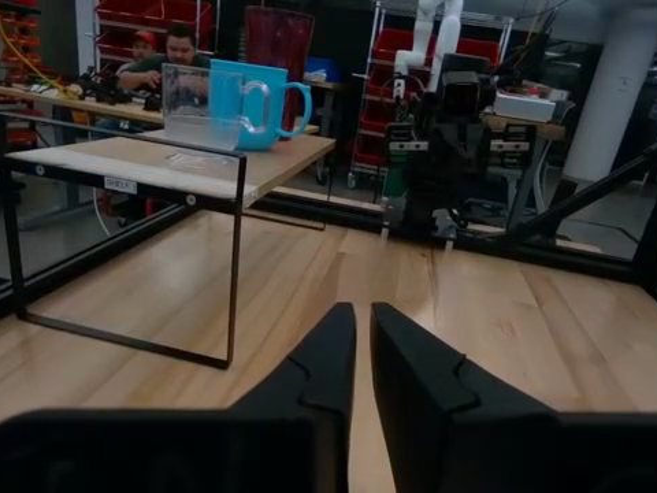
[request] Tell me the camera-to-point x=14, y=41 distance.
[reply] 322.4cm.
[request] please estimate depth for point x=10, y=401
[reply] 30.6cm.
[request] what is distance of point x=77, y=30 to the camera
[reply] 434.0cm.
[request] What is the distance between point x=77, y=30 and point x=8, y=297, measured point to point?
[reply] 499.3cm.
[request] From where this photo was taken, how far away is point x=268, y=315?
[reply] 46.0cm.
